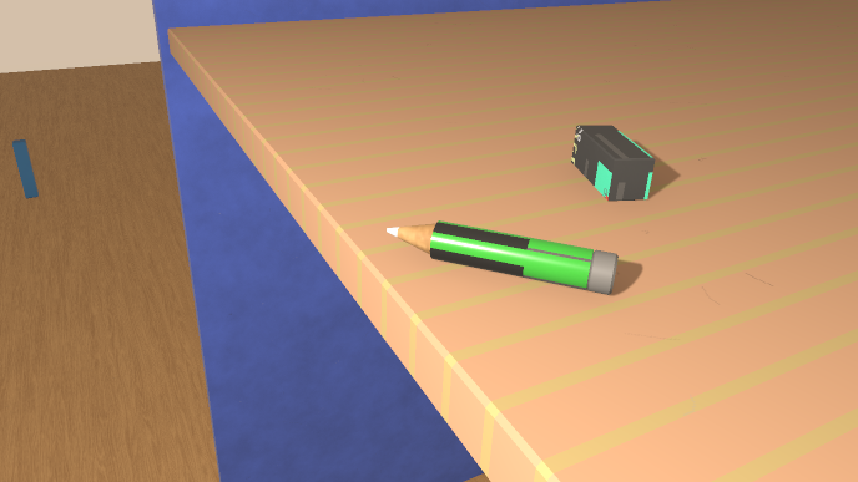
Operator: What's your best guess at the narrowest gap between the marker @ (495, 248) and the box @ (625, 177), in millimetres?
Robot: 83
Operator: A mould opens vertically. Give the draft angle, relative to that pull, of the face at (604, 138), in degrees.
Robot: 89
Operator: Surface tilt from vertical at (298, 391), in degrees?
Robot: 0
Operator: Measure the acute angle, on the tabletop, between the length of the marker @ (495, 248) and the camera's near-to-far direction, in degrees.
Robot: 72
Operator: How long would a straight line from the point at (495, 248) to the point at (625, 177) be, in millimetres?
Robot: 112
